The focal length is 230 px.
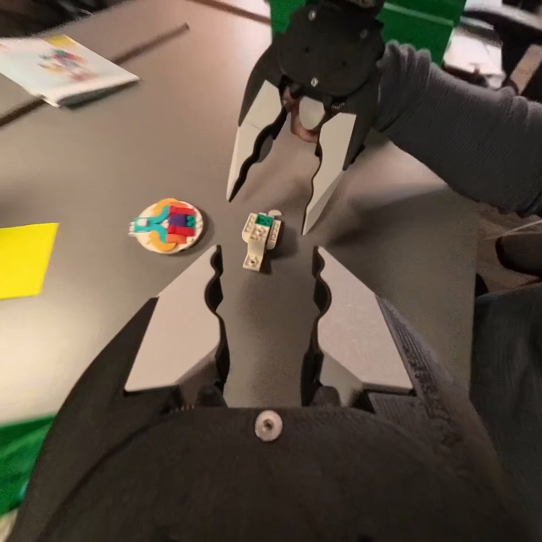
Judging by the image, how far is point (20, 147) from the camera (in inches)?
10.71

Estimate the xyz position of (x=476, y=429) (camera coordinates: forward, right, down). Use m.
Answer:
(0.054, 0.048, 0.037)

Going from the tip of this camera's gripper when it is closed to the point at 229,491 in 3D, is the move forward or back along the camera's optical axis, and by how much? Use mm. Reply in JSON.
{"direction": "back", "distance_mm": 111}

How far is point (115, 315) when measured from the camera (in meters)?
0.193

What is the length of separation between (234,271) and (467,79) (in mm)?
593

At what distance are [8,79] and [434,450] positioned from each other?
59.4 cm

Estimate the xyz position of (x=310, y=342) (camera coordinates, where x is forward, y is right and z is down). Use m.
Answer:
(0.196, 0.034, 0.062)

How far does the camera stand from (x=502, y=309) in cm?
22.8

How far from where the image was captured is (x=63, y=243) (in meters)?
0.220

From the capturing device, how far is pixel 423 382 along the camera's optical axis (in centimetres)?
6.3

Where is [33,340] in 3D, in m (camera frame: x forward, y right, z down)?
(0.179, -0.187, 0.055)

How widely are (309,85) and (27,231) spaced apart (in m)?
0.292

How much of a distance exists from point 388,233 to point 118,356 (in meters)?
0.272

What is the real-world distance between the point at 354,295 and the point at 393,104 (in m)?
0.241

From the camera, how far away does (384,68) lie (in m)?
0.214

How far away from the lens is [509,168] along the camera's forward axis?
0.797 feet

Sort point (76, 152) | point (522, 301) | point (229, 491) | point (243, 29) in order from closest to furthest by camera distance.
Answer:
point (229, 491), point (522, 301), point (76, 152), point (243, 29)

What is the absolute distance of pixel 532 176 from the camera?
241 millimetres

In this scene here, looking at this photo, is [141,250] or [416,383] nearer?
[416,383]

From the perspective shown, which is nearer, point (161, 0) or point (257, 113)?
point (257, 113)

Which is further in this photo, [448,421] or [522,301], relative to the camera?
[522,301]

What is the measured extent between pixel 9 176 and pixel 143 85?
22.9 centimetres

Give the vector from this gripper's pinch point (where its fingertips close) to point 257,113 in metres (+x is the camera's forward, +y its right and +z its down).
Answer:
(0.042, -0.012, -0.119)

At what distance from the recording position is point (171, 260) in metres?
0.221

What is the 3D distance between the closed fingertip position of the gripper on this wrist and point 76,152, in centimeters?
29.7

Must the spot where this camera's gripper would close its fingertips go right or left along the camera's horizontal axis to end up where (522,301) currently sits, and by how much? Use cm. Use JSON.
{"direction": "right", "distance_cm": 24.3}

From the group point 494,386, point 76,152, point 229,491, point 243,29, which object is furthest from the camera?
point 243,29
